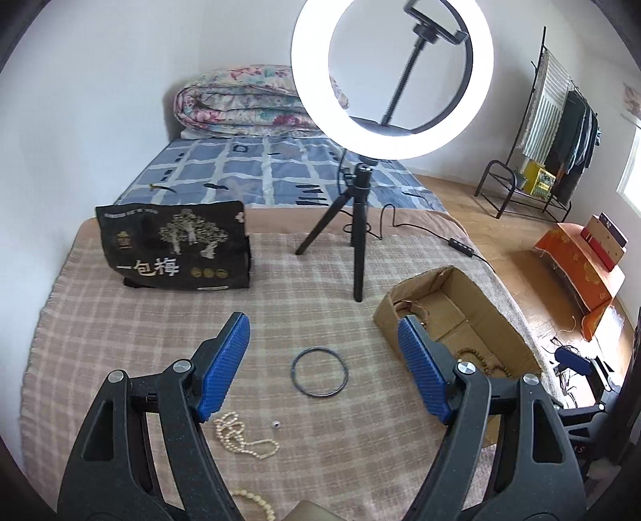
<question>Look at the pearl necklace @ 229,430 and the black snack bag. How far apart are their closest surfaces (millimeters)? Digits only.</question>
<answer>177</answer>
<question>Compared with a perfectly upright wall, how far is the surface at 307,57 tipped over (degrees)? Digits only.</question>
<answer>10</answer>
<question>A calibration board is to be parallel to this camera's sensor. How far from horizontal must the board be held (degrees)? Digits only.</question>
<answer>48</answer>
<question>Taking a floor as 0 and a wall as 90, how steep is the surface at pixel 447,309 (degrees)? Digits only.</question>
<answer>3</answer>
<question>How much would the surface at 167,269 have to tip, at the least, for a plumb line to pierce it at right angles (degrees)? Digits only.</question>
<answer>77</answer>
